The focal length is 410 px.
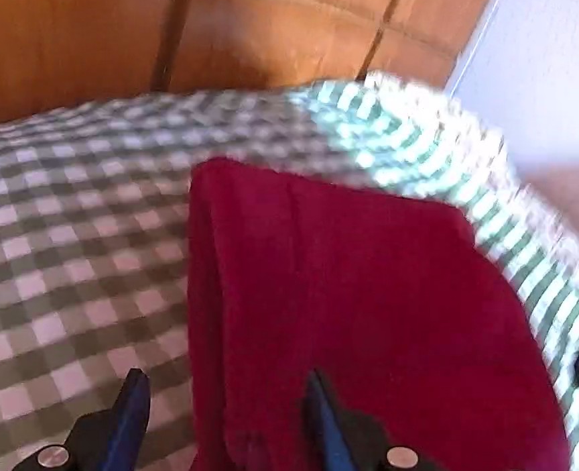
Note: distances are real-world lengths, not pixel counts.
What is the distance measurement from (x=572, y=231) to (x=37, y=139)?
33.88 inches

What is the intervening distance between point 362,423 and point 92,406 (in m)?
0.137

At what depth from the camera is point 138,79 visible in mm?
418

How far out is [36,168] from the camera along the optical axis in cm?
26.3

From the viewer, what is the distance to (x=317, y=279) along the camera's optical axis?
7.66 inches

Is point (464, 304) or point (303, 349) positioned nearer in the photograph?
point (303, 349)

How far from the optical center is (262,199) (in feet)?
0.738

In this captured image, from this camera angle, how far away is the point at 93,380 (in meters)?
0.173

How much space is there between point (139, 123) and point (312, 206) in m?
0.213

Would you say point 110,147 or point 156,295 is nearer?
point 156,295

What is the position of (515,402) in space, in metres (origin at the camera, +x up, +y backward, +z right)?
(-0.082, -0.182, 0.123)

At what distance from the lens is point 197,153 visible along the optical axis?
35.1 cm

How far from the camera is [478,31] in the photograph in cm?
84.6

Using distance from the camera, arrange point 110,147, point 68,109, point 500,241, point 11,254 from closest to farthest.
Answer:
point 11,254
point 110,147
point 68,109
point 500,241

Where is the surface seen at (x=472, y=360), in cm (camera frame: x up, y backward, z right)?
(-6.3, -19.8, 10.0)

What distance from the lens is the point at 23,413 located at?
145 mm

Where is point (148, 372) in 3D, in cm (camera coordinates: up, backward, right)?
(-6.8, -19.0, -7.0)

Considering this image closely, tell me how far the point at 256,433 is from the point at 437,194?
449mm

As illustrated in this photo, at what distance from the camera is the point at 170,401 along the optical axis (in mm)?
184

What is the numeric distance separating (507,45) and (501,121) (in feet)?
0.618

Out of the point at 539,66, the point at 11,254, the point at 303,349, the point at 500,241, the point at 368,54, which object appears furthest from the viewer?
the point at 539,66

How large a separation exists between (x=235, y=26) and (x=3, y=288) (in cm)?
40.5

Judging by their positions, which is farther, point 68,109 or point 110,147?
point 68,109
